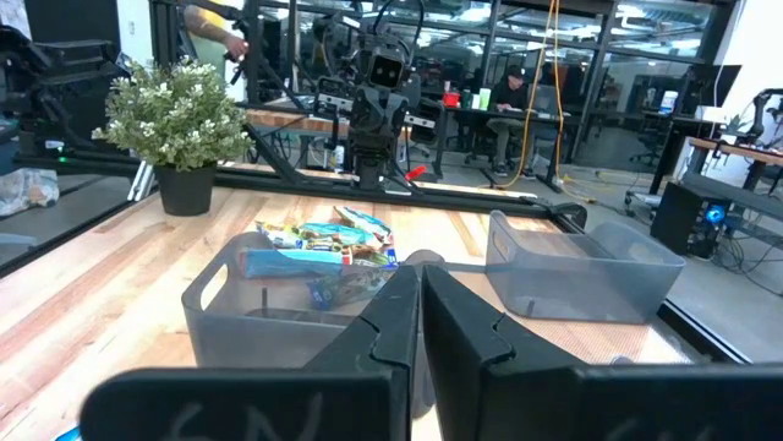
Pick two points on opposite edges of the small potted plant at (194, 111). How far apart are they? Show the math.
Physical size: about 14.7 cm
Endpoints: (145, 160), (224, 83)
Size in pixels = sqrt((224 - 145)^2 + (160 - 83)^2) = 110 px
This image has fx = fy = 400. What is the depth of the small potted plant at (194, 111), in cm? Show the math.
Distance = focal length * physical size / size in pixels = 400 * 14.7 / 110 = 53.5 cm
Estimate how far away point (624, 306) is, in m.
0.44
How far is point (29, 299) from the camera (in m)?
0.37
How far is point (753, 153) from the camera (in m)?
2.60
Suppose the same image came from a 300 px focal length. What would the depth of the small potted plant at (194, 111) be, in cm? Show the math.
Distance = focal length * physical size / size in pixels = 300 * 14.7 / 110 = 40.1 cm
